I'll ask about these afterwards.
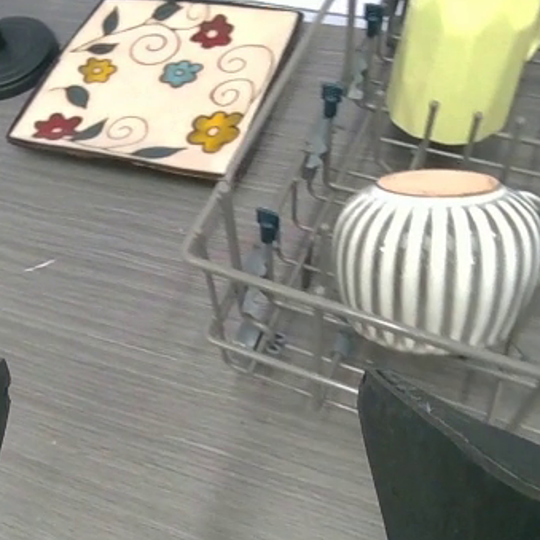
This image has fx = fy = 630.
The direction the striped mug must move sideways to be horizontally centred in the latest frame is left.
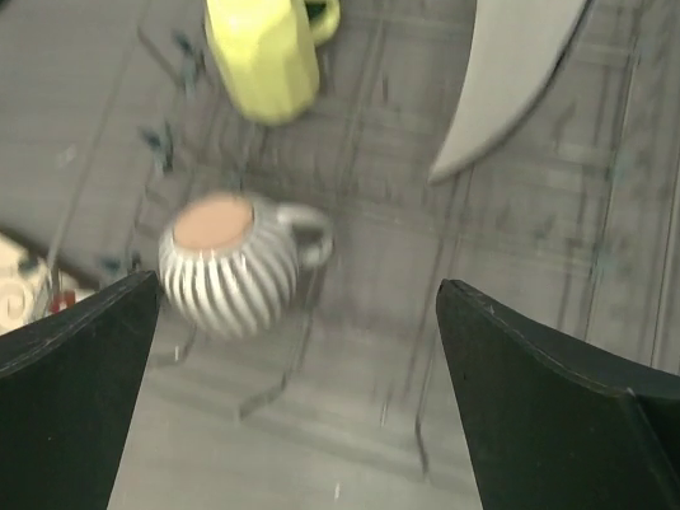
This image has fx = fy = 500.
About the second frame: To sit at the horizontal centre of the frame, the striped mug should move right.
